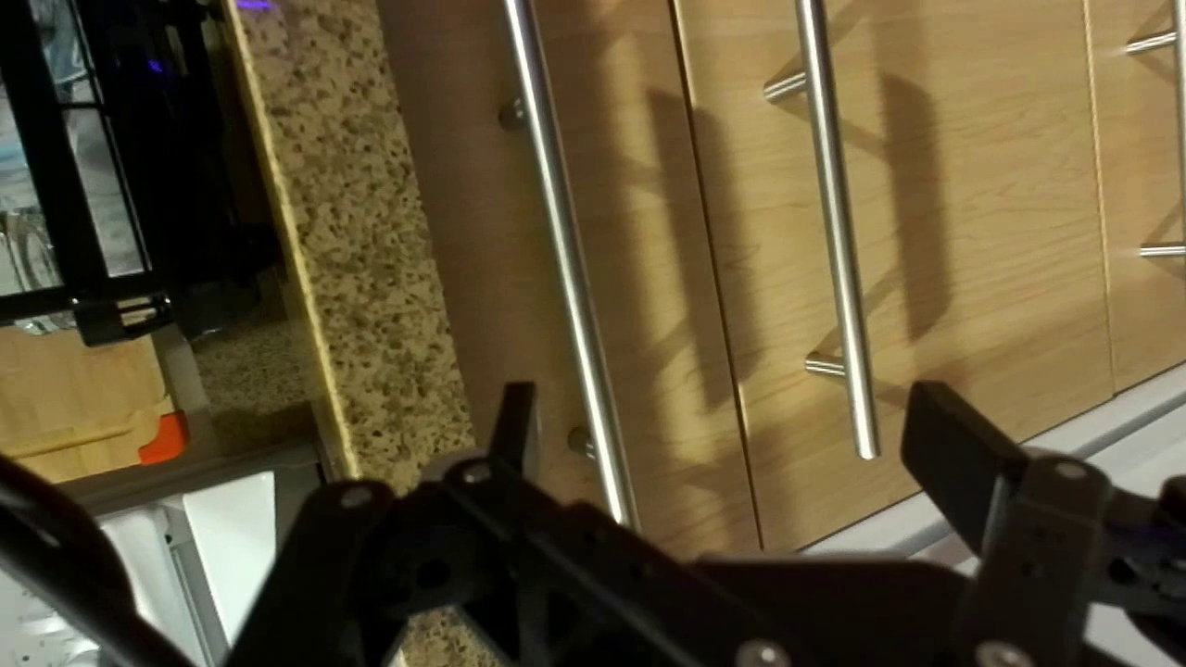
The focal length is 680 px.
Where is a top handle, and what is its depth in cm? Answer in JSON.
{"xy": [570, 259], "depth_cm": 23.4}
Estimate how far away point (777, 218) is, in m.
0.31
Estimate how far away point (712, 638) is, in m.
0.07
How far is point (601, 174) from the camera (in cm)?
27.2
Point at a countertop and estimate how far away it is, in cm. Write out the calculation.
Position in the image: (366, 232)
Opposite edges: (285, 252), (425, 222)
Span in the image = sqrt((425 - 285)^2 + (252 - 222)^2) = 143 px
Physical span ≈ 4.1 cm
Depth = focal length * physical span / span in the image = 680 * 4.1 / 143 = 19.5 cm
